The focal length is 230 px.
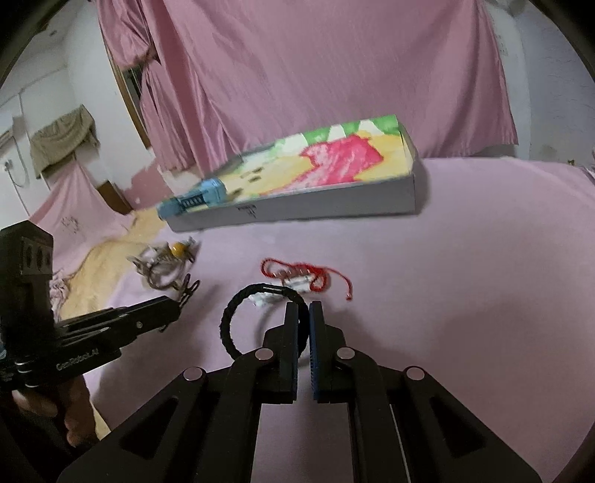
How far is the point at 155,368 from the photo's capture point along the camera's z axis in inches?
5.54

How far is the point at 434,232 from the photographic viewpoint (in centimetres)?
15.9

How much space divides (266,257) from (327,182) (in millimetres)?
124

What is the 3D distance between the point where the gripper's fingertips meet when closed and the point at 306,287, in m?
0.034

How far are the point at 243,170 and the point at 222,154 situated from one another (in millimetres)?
619

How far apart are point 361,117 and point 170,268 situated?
2.977 ft

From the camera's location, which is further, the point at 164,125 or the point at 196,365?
the point at 164,125

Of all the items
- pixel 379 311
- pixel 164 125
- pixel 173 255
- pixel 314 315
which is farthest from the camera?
pixel 164 125

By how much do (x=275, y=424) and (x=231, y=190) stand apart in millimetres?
351

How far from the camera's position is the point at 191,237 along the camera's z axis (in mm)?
259

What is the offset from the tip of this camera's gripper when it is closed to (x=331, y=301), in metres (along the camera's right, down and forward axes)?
(0.020, -0.003, 0.017)

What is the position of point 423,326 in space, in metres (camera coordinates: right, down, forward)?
(0.070, 0.043, 0.111)

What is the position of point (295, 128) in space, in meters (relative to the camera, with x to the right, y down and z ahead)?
(-0.019, -0.527, 0.894)

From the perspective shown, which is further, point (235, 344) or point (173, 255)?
point (173, 255)

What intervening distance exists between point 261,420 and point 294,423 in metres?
0.019

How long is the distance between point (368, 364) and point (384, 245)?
0.114m

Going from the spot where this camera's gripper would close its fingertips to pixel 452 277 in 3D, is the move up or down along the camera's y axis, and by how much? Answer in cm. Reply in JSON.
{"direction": "up", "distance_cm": 1.9}

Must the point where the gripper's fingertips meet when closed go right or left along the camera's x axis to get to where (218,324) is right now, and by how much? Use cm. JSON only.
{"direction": "left", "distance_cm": 6.2}

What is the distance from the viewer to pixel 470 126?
66.2cm

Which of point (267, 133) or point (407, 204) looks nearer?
point (407, 204)

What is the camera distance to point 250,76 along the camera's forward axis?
775 mm

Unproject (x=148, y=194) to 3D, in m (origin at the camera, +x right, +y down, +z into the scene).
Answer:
(-1.466, -0.542, 1.823)

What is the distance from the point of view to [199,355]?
14.2 centimetres

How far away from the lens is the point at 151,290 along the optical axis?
22.4cm

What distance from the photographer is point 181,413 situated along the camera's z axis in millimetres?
45

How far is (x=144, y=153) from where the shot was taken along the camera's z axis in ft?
4.842

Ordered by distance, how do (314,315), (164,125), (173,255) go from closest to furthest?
(314,315), (173,255), (164,125)
